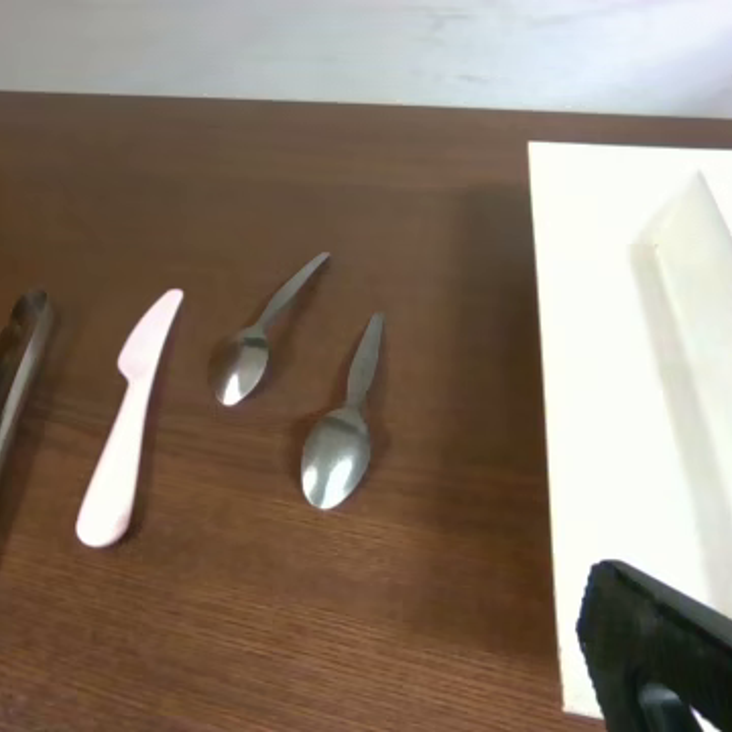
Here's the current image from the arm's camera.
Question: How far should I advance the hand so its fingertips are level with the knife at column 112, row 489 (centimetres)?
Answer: 15.8 centimetres more.

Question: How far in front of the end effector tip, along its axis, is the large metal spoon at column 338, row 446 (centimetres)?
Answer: Approx. 16.2 centimetres.

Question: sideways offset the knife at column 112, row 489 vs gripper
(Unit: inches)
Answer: That's 2.7 inches to the left.

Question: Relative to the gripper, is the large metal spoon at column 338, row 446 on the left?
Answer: Nope

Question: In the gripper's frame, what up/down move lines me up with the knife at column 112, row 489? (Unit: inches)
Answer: The up/down move of the end effector in its own frame that lines it up with the knife at column 112, row 489 is 3.8 inches down.

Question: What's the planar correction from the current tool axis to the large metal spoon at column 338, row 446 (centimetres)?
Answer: Move 2.7 centimetres to the right and 7.8 centimetres down.

